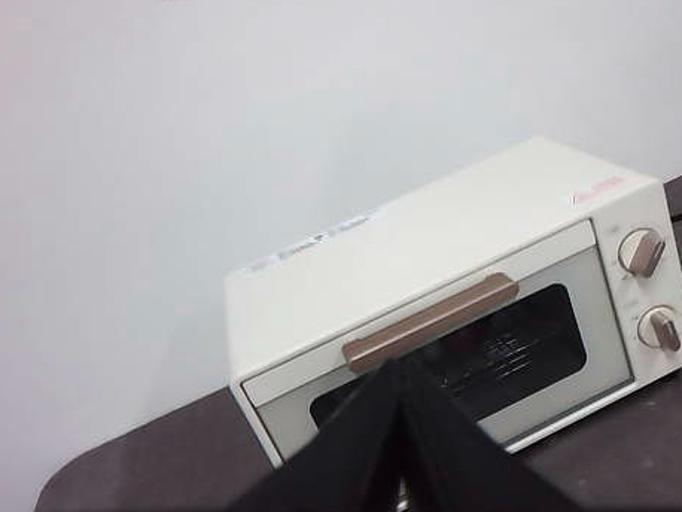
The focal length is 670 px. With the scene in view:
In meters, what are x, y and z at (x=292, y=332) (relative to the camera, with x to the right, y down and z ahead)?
(-0.036, 0.057, 0.512)

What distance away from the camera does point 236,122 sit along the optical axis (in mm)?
829

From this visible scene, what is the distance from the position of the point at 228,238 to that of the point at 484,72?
392mm

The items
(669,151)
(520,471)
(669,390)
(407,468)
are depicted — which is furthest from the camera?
(669,151)

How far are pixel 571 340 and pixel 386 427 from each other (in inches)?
18.92

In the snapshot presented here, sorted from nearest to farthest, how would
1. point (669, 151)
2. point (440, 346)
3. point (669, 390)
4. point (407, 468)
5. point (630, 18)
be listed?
point (407, 468) → point (440, 346) → point (669, 390) → point (630, 18) → point (669, 151)

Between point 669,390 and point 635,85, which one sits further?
point 635,85

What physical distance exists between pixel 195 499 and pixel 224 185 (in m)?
0.363

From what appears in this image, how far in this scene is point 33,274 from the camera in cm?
84.5

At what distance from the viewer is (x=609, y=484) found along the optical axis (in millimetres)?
531

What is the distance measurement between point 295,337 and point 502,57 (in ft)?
1.745

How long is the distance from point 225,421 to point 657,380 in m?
0.502

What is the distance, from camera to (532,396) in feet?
1.821

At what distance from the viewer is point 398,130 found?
0.864m

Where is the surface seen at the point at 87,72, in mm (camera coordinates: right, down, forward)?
(-283, -207, 787)

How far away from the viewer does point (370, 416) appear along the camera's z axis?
0.104 metres

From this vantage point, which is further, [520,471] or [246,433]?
[246,433]

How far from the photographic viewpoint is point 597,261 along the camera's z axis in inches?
20.40

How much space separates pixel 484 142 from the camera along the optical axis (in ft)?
2.916

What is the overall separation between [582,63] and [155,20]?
0.537m

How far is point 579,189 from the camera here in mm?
535

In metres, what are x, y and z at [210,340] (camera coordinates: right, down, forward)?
(-0.170, 0.111, 0.911)

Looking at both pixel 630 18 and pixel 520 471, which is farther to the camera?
pixel 630 18
